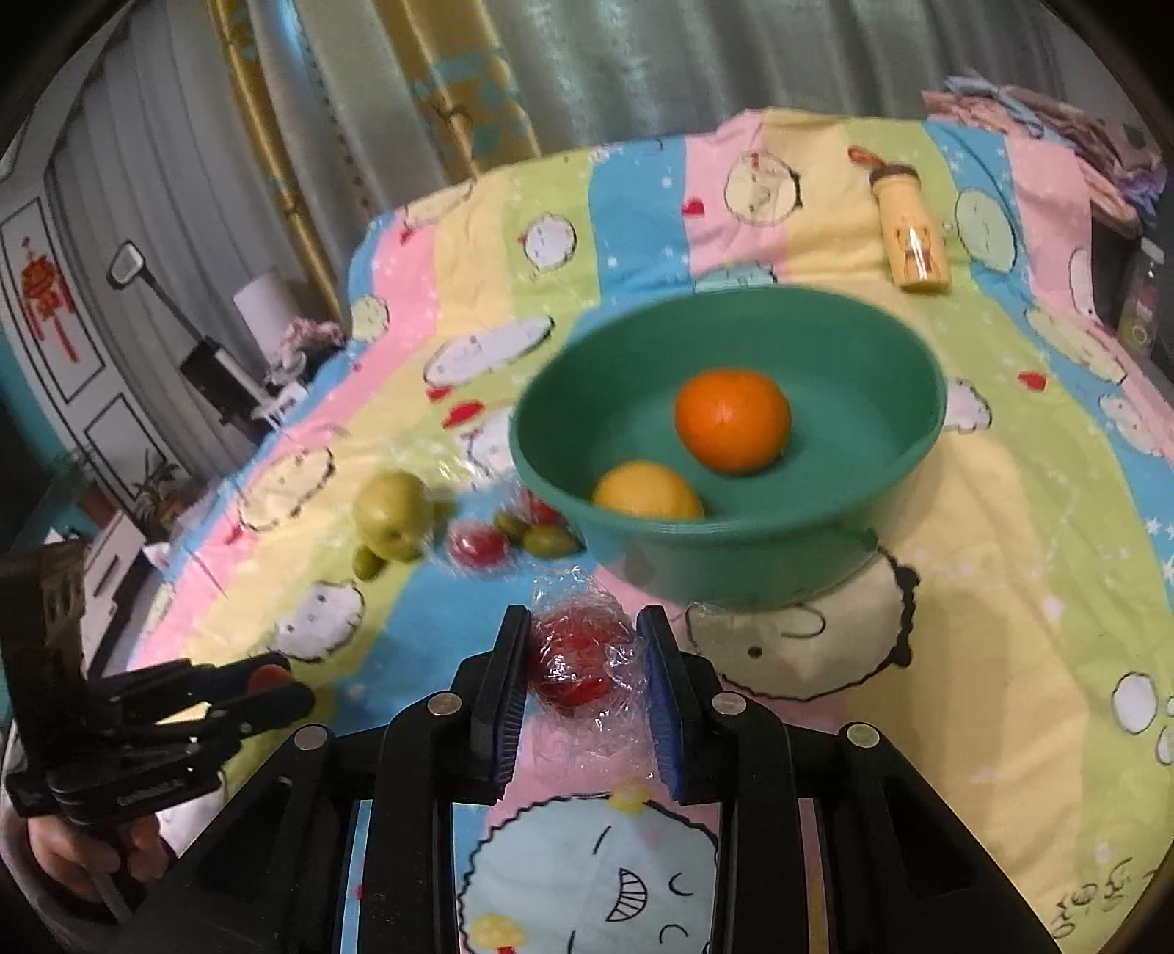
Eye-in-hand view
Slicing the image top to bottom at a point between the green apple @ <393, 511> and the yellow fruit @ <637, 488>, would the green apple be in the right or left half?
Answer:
left
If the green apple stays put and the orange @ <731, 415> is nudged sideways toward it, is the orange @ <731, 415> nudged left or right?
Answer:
left
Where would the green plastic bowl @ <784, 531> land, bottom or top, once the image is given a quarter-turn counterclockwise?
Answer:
top
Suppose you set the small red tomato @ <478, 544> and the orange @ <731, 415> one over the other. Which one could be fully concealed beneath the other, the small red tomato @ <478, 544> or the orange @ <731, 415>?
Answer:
the small red tomato
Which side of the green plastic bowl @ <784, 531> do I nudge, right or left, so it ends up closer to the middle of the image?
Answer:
right
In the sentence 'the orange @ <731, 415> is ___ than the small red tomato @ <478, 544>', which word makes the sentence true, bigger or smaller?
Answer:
bigger
